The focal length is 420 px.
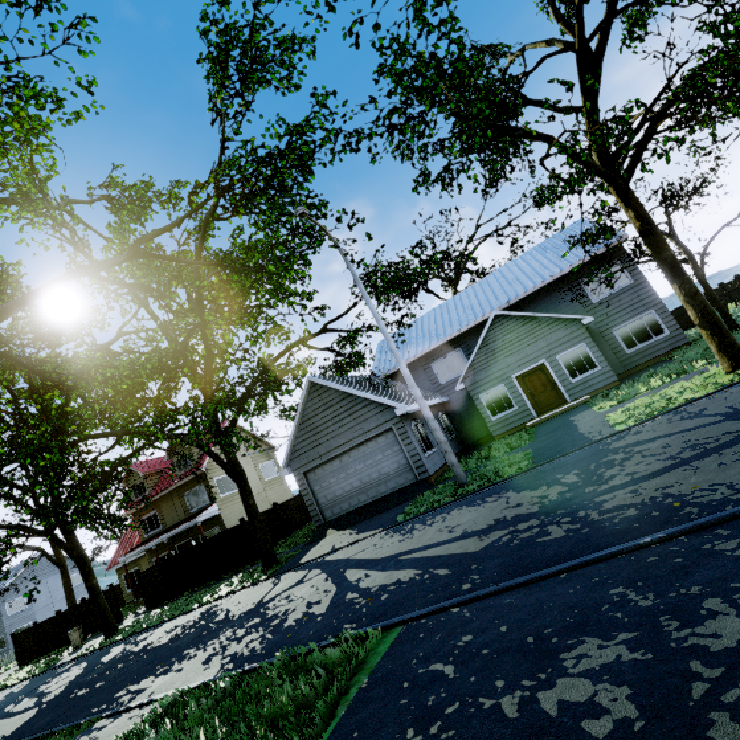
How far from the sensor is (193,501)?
94.4ft

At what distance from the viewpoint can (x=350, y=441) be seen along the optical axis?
739 inches

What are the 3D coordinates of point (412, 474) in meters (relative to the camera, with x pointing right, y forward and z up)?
(1.72, 17.82, -4.36)

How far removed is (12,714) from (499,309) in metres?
25.4

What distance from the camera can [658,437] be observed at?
877 cm

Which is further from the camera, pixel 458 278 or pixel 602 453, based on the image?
pixel 458 278

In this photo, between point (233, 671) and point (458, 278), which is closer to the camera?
point (233, 671)

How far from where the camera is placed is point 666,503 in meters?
5.54

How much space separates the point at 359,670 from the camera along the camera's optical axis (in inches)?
192

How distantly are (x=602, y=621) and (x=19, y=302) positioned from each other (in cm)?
1259

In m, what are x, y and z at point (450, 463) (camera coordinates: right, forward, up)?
(2.57, 13.82, -3.02)

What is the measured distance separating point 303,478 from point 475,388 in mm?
9574

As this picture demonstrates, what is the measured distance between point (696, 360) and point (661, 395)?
4306 millimetres

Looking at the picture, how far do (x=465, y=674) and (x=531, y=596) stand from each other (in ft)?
4.51

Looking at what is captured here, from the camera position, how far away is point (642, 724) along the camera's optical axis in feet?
8.16

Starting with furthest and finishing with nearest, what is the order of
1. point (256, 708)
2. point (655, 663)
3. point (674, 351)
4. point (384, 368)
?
1. point (384, 368)
2. point (674, 351)
3. point (256, 708)
4. point (655, 663)

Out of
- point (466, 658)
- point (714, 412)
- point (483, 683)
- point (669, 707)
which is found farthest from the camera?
point (714, 412)

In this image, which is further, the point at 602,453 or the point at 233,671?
the point at 602,453

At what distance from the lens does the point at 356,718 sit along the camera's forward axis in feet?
12.7

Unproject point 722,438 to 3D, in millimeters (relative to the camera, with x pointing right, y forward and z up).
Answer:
(5486, 6912, -1075)

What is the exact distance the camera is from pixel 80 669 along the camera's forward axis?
1529 cm

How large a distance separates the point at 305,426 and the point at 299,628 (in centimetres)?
1228

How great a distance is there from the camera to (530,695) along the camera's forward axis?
315 centimetres
